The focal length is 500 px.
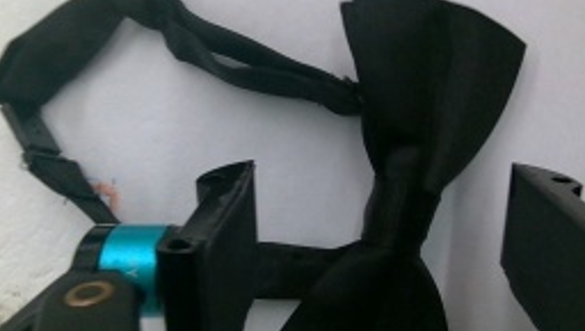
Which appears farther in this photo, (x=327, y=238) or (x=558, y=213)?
(x=327, y=238)

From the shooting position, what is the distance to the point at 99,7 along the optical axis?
0.14 meters

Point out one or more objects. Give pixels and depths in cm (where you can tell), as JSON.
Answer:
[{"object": "thin black neck strap", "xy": [81, 51], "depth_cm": 14.7}, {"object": "black fabric bow tie", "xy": [398, 245]}]

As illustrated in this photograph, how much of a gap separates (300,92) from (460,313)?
70 millimetres

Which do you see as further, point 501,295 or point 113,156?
point 113,156

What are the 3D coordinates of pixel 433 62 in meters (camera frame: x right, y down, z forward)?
(0.034, -0.025, 0.119)

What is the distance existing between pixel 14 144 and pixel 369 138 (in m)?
0.11

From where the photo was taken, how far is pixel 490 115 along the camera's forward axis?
122 mm

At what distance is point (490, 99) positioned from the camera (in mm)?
121

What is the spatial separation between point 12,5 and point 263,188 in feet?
0.33

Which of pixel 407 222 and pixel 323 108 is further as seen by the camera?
pixel 323 108

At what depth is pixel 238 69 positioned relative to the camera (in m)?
0.13

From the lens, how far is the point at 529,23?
12.7 cm

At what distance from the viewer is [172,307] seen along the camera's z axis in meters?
0.07

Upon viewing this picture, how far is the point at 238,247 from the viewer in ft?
0.29

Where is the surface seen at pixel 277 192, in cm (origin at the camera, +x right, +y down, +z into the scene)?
(-0.4, 0.7, 13.4)

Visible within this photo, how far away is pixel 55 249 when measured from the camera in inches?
5.75

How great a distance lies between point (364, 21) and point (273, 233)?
5.9 cm
